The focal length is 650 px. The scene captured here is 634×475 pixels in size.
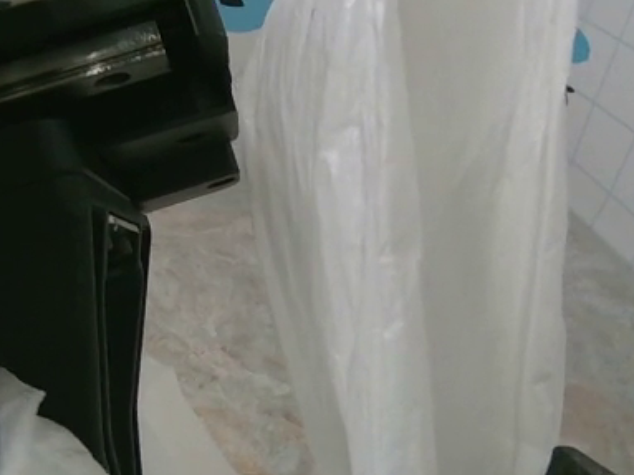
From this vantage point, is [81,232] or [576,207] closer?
[81,232]

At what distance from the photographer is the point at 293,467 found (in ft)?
1.551

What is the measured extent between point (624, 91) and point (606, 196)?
0.391 ft

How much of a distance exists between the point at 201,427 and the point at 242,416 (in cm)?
3.4

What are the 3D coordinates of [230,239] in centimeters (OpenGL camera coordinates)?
(-9.3, -0.2, -69.5)

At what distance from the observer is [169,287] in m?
0.623

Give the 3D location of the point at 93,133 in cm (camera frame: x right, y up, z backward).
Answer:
(-4.2, 1.9, -11.9)

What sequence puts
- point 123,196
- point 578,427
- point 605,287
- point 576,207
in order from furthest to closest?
point 576,207
point 605,287
point 578,427
point 123,196

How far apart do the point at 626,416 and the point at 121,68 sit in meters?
0.549

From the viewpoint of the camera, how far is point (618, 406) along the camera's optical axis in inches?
21.65

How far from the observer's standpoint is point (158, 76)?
11.6 cm

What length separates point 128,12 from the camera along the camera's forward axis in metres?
0.101

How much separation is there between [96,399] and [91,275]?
0.021 metres

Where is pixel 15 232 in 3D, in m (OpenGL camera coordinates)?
(-0.046, 0.001, -0.097)

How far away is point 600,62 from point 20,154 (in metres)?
0.775

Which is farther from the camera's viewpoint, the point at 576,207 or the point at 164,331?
the point at 576,207

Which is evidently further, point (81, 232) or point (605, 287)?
point (605, 287)

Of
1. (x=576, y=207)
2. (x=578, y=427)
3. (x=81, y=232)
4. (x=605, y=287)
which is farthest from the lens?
(x=576, y=207)

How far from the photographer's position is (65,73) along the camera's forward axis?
0.104 meters

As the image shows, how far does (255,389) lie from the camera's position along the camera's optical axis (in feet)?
1.738

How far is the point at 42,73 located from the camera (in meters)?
0.103

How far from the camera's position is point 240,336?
0.577 meters

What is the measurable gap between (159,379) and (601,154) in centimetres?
56.2
